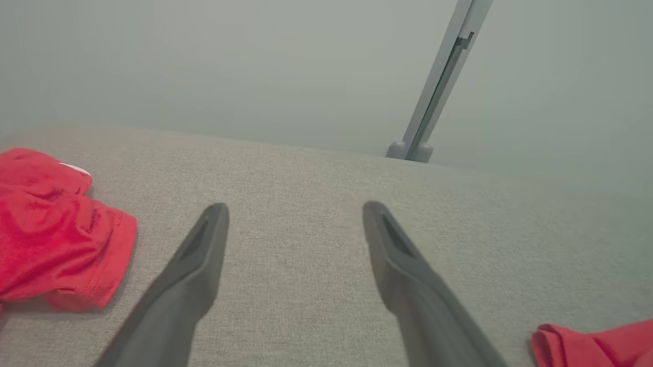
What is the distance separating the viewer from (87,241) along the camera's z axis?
0.20 meters

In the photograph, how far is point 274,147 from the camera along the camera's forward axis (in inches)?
17.19

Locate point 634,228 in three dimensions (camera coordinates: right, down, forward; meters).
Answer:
(0.405, 0.059, 0.456)

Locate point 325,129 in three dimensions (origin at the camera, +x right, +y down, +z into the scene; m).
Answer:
(-0.004, -0.127, 0.792)

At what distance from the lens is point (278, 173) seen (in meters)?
0.37

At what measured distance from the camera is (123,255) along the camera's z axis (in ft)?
0.71

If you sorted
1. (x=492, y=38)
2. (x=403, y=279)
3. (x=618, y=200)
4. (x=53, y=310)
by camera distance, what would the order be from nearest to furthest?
(x=403, y=279), (x=53, y=310), (x=618, y=200), (x=492, y=38)

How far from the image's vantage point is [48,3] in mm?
560

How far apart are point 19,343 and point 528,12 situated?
2.979ft

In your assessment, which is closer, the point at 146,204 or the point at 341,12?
the point at 146,204

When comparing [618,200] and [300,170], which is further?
[618,200]

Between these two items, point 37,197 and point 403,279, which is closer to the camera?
point 403,279

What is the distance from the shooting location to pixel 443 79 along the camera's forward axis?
775 millimetres

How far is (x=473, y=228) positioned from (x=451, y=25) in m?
0.52

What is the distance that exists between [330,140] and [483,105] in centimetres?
37.0

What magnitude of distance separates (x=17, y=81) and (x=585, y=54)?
1216 millimetres

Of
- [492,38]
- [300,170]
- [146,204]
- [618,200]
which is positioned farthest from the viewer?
[492,38]

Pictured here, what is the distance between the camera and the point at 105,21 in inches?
23.38

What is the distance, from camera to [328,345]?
21.3 cm

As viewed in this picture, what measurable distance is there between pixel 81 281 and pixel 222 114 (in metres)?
0.59

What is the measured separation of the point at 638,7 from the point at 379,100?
571 millimetres

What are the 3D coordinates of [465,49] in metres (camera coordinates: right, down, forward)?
(0.294, -0.285, 0.735)

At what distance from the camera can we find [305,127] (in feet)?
2.56
